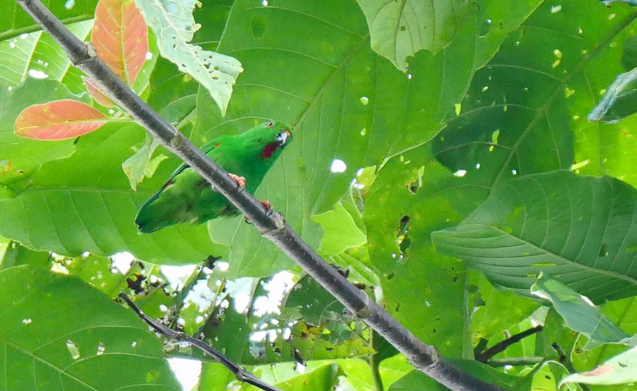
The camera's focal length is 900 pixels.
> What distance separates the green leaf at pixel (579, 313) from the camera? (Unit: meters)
0.740 meters
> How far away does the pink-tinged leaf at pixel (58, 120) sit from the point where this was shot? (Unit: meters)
0.713 meters
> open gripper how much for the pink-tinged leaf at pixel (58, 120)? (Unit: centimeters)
3.0 centimeters
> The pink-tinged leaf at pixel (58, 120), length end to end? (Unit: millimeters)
73 millimeters
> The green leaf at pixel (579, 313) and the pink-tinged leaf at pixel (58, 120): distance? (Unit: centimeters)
44.9 centimeters
